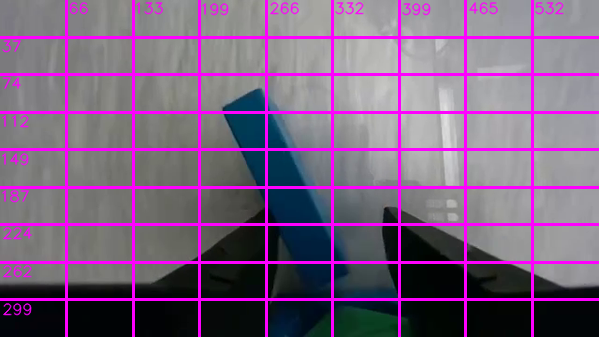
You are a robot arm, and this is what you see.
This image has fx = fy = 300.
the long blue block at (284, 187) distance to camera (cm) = 9.3
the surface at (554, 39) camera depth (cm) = 10.9
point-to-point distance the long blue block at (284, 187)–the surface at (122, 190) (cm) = 7.4
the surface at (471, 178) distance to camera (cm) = 11.3
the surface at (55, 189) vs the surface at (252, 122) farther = surface at (55, 189)
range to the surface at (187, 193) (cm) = 12.1
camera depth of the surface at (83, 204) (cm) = 12.4
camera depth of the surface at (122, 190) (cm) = 12.2
